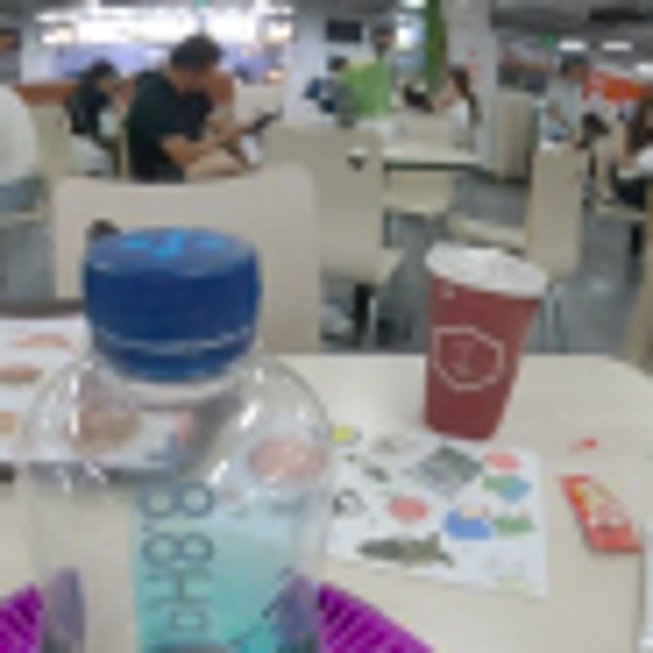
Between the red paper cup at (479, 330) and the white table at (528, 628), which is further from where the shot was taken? red paper cup
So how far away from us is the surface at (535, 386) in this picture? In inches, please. 21.3
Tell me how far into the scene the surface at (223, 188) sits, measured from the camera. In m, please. 0.758
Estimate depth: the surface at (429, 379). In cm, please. 45.4
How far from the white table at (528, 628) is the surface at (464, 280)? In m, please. 0.223
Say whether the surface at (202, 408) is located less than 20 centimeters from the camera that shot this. yes
